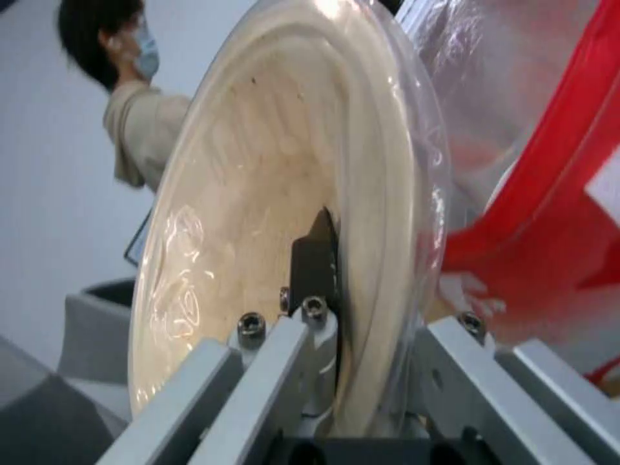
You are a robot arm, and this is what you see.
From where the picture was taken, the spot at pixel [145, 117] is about 86.2 cm away.
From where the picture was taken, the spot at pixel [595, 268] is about 17.9 cm away.
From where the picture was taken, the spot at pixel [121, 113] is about 89.8 cm away.
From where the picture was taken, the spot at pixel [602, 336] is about 21.6 cm away.
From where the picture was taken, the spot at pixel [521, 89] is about 40.7 cm away.
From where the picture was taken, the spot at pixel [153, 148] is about 85.9 cm away.
